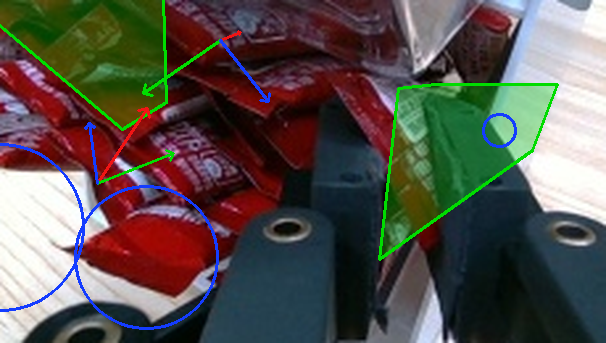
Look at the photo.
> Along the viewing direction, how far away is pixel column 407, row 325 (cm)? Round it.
15 cm
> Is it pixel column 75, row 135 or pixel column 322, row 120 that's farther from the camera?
pixel column 75, row 135
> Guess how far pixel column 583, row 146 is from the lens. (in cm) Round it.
25 cm
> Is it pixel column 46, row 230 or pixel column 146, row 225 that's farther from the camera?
pixel column 46, row 230
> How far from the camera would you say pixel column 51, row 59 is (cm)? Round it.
11 cm
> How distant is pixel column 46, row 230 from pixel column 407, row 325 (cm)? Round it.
15 cm
